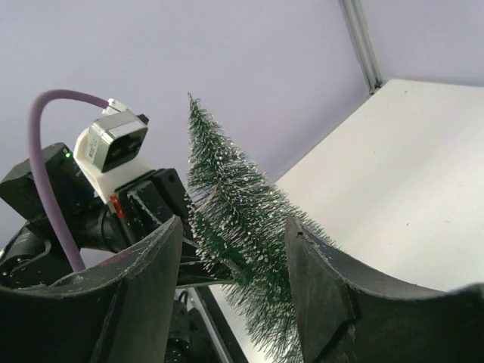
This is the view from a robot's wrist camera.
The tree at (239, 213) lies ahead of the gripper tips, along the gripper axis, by 0.05 m.
